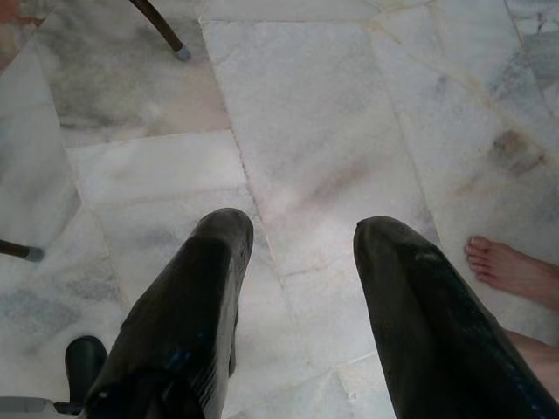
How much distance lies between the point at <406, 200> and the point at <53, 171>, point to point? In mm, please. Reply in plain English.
The 3D distance between the point at <406, 200> and the point at <53, 171> comes to 690 millimetres.

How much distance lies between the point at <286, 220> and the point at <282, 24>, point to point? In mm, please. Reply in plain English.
The 3D distance between the point at <286, 220> and the point at <282, 24> comes to 406 millimetres.

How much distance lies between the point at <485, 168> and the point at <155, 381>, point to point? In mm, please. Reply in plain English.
The 3D distance between the point at <485, 168> and the point at <155, 381> comes to 799 millimetres.

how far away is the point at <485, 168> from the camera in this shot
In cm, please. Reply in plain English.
The point at <485, 168> sits 72.4 centimetres from the camera.

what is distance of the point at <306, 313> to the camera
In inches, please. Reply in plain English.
The z-distance from the camera to the point at <306, 313> is 26.3 inches.

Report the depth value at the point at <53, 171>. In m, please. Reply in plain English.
The estimated depth of the point at <53, 171> from the camera is 0.672 metres.

